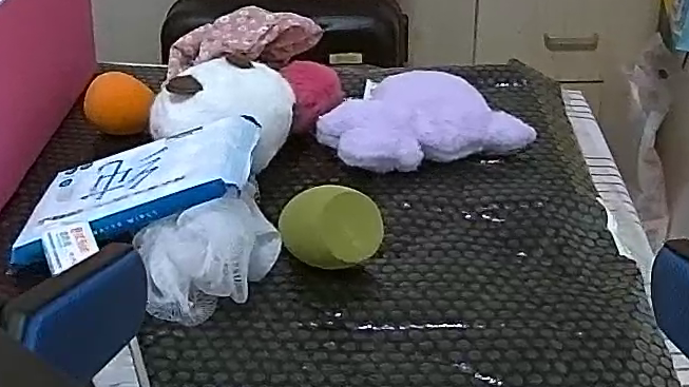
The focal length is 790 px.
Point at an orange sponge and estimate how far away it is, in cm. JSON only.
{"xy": [118, 100], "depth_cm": 47.2}
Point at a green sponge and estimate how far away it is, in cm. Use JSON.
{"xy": [331, 226], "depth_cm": 35.5}
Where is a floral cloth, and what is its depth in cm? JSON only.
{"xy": [245, 34], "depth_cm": 47.5}
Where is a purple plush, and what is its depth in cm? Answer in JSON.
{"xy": [424, 129], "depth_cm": 45.0}
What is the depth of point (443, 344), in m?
0.325
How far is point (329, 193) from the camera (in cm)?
36.2
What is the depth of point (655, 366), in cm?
31.2
